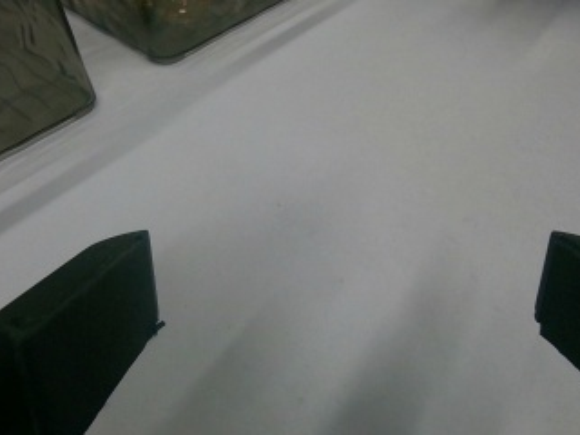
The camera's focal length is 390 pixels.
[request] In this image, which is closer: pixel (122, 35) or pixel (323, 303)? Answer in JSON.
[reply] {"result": "pixel (323, 303)"}
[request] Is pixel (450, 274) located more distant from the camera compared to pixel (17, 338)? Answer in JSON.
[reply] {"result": true}
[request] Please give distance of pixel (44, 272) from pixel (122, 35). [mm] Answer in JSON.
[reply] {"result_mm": 134}
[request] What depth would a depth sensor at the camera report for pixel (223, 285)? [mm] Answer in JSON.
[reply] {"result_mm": 137}
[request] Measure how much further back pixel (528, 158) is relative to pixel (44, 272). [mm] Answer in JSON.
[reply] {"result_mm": 50}
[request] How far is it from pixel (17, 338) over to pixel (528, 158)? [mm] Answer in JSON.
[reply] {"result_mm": 207}
